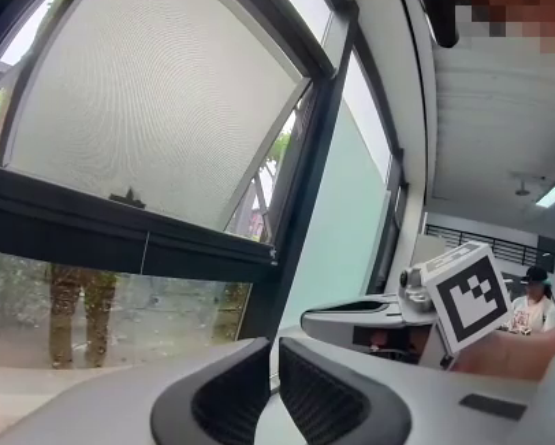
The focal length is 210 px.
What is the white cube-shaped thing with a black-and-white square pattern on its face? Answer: A fiducial marker cube
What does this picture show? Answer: A gripper's view of a room with large dark-framed windows, a device with a black-and-white marker cube, and a person in the background.
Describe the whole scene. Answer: Two dark gripper fingers point into the view from the bottom, with a pale surface around them. Tall dark-framed windows fill the left side, with tree trunks visible outside through the lower pane. On the right is a white device carrying a patterned cube, and a person in a dark cap is in the background of the room.
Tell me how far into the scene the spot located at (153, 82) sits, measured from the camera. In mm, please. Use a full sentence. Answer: The camera sees the spot located at (153, 82) at a depth of 494 millimeters.
